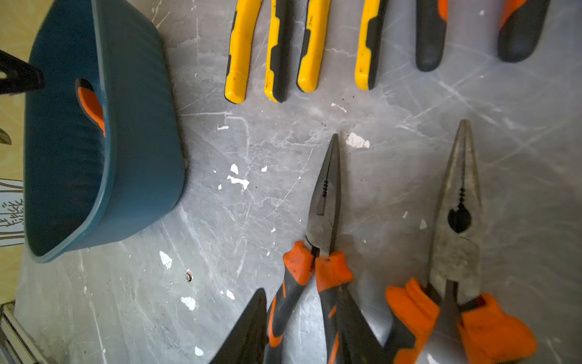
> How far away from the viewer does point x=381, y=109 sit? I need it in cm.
It's 12 centimetres away.
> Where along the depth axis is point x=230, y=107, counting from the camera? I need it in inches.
7 inches or so.
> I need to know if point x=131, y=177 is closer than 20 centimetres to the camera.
yep
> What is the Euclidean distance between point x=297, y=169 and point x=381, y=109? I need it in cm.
roughly 6 centimetres
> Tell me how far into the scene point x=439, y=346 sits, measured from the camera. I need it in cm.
Approximately 10 centimetres.
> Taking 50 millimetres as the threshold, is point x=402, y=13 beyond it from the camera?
yep
